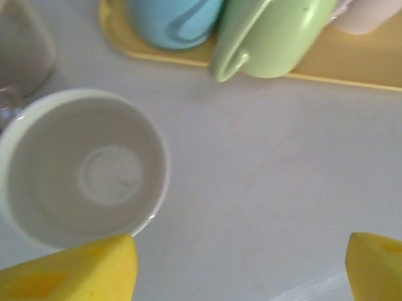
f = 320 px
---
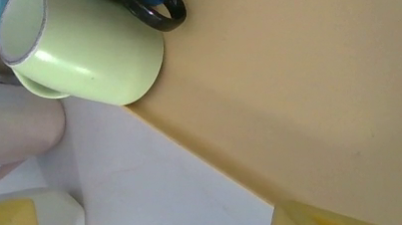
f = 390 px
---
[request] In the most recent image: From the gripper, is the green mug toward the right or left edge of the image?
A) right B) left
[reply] B) left
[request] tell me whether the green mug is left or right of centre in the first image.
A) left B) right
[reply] B) right
